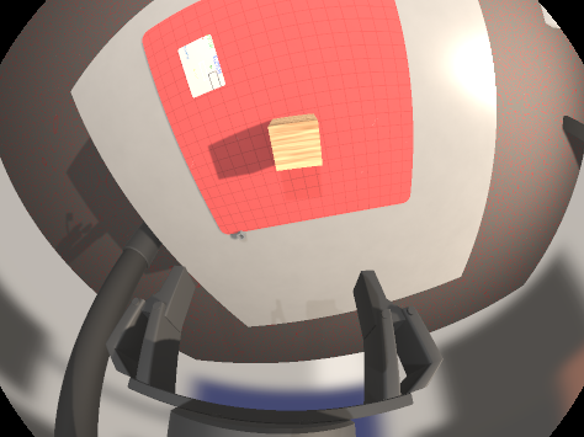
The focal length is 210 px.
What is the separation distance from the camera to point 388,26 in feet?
0.581

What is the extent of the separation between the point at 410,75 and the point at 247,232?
398 millimetres

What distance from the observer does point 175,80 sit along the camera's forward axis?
226mm

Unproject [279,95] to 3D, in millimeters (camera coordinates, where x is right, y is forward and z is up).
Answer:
(-18, 251, 170)

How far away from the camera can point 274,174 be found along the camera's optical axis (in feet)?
1.067

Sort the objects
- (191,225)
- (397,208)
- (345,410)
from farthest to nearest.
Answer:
1. (191,225)
2. (397,208)
3. (345,410)

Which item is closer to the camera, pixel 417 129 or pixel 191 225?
pixel 417 129

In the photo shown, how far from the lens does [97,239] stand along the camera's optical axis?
1667mm

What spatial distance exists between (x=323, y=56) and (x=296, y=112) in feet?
0.302

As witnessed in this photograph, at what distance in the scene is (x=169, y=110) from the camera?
0.831ft

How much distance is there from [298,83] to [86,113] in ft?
1.358

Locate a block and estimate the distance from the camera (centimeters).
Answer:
[296, 142], 23.7 centimeters

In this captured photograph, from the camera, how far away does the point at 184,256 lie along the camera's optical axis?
45.0 centimetres

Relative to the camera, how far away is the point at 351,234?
0.402 meters

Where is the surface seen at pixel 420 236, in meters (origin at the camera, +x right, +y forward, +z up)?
(0.291, 0.406, -0.040)

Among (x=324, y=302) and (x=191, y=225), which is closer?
(x=191, y=225)

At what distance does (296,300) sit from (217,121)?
19.10 inches

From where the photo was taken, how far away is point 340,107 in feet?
0.853

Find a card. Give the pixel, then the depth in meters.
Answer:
[201,65], 0.217 meters
